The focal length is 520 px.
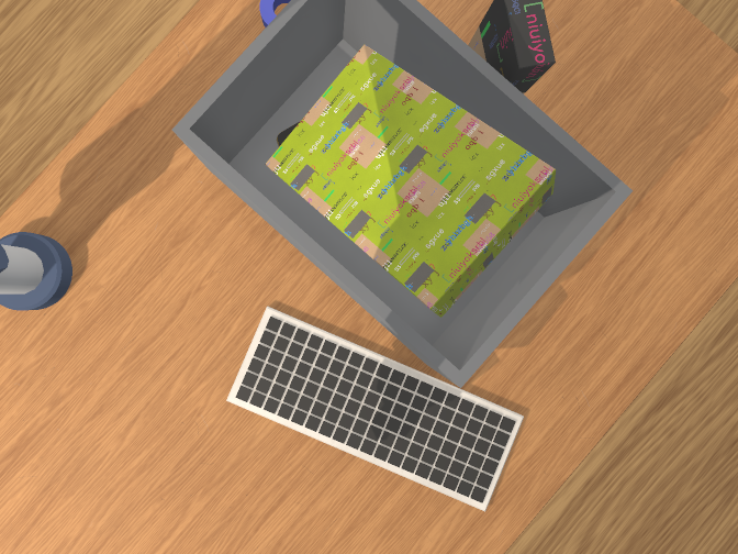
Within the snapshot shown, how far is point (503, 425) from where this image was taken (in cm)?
66.7

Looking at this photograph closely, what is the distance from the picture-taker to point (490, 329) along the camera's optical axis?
529 millimetres

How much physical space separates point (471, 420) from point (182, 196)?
0.47 m

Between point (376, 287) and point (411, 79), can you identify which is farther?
point (376, 287)

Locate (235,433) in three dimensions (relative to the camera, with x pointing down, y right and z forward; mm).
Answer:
(202, -172, 655)

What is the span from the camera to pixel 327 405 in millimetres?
652

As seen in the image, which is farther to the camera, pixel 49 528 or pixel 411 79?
pixel 49 528

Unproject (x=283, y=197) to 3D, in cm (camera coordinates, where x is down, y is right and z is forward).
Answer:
(-10.4, -11.2, 66.8)

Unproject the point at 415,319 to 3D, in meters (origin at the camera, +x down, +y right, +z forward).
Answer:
(0.055, 0.060, 0.677)

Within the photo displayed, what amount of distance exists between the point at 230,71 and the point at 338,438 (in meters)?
0.44

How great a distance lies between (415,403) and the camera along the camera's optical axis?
659mm

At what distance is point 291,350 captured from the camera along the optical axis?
64.8 centimetres

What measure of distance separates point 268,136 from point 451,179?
0.31 m

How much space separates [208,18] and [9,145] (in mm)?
1012

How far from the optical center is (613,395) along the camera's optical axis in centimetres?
69.8

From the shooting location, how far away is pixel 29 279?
1.905 feet

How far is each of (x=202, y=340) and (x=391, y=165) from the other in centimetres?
34.8

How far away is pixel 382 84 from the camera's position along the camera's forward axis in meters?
0.50

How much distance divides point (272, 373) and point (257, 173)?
0.26 m

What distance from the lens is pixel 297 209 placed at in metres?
0.67
